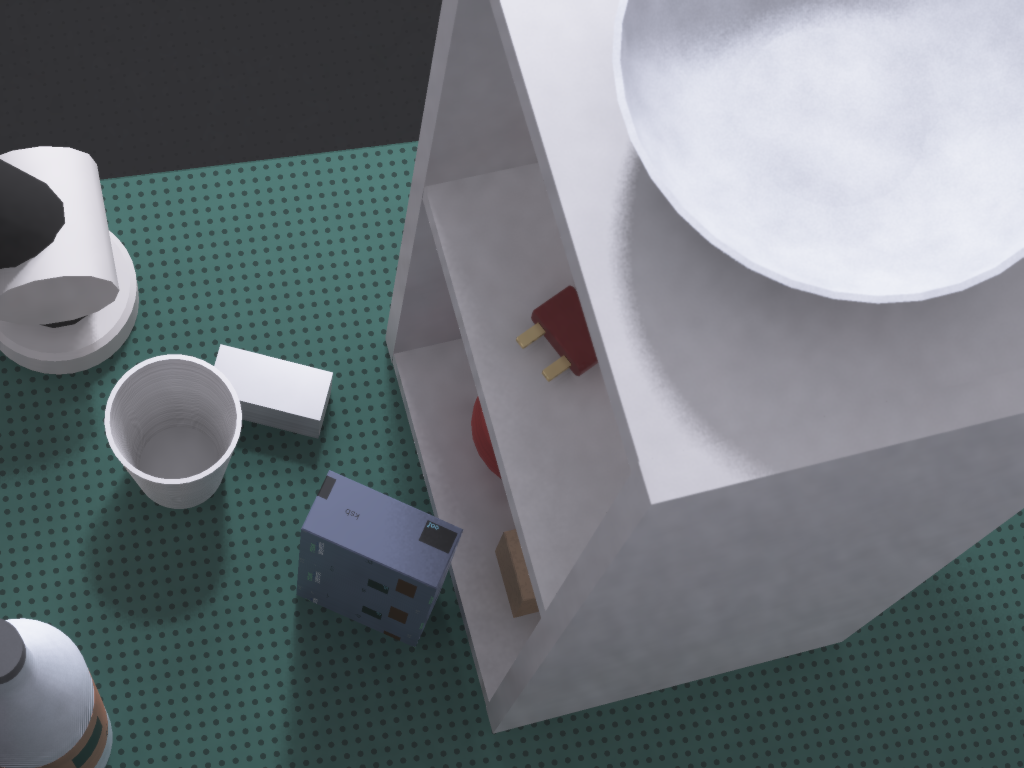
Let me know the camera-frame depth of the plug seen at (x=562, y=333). ~1092 mm
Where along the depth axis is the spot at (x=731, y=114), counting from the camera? ~842 mm
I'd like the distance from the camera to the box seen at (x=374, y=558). ~1182 mm
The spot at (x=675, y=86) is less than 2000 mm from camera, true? yes
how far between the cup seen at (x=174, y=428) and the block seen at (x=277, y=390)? ~77 mm
